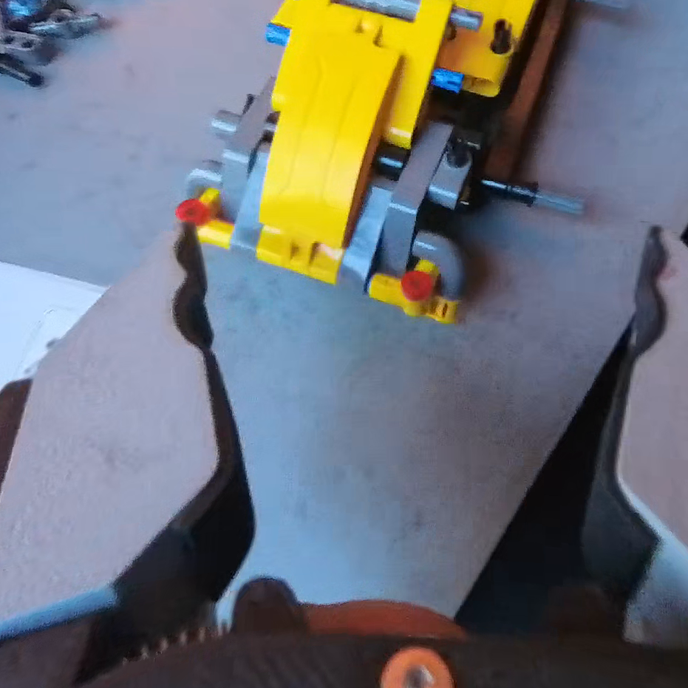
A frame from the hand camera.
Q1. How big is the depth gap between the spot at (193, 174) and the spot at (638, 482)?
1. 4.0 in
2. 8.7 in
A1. 1. 4.0 in

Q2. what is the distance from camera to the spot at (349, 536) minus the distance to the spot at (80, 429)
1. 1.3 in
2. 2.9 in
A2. 2. 2.9 in

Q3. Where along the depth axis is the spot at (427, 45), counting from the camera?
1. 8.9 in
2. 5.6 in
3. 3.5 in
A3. 2. 5.6 in

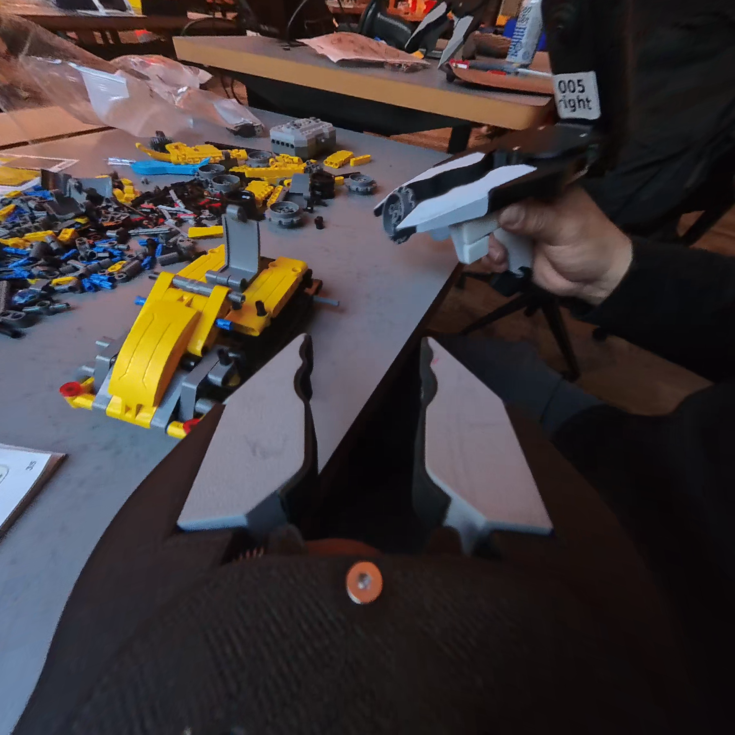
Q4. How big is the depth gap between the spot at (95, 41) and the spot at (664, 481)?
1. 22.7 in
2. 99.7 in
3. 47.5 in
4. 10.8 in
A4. 3. 47.5 in

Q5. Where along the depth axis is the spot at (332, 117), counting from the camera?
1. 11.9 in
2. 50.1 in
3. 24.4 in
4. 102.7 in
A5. 3. 24.4 in

